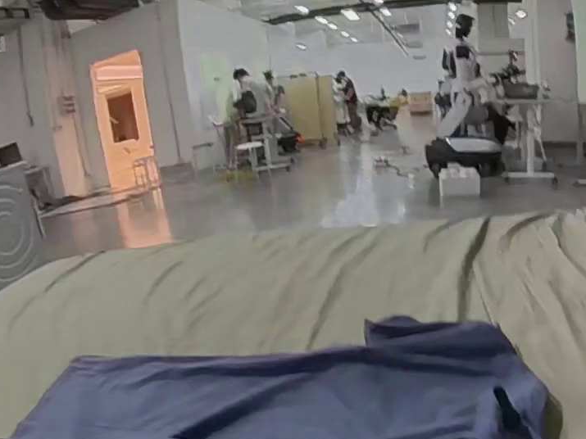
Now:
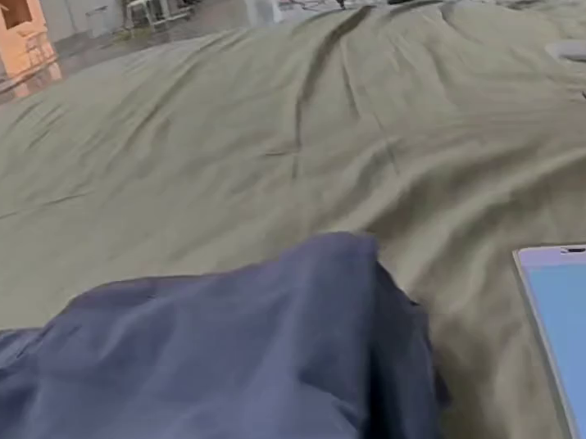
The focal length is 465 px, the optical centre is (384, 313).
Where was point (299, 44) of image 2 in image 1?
[437, 267]
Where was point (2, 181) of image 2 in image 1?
[165, 363]
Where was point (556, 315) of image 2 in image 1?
out of view
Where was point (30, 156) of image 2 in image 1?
[190, 341]
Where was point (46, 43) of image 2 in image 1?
[151, 166]
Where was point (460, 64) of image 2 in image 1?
out of view
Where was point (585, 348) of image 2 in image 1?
out of view
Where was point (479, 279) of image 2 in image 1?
out of view
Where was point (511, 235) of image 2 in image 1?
out of view
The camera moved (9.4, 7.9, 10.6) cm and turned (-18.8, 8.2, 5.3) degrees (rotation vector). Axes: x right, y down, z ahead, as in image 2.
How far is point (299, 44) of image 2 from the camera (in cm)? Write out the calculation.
In image 1: (437, 267)
Lens distortion: too large to triangulate
Depth ≈ 66.4 cm
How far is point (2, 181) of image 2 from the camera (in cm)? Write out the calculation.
In image 1: (165, 363)
Lens distortion: too large to triangulate
Depth ≈ 44.7 cm
